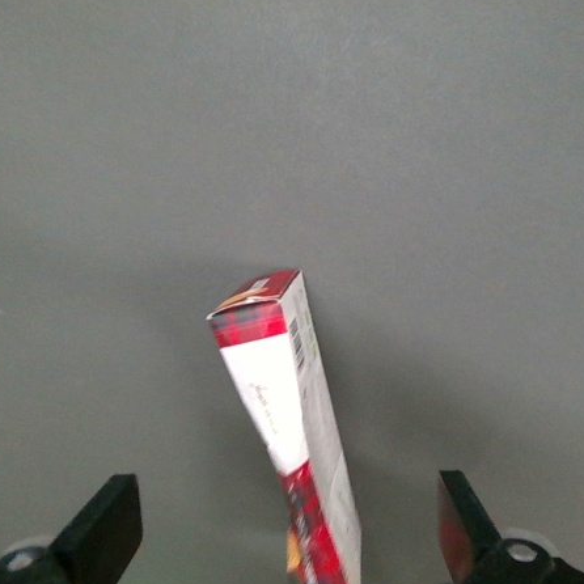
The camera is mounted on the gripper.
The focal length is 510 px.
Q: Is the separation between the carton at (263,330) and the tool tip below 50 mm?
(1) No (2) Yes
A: 1
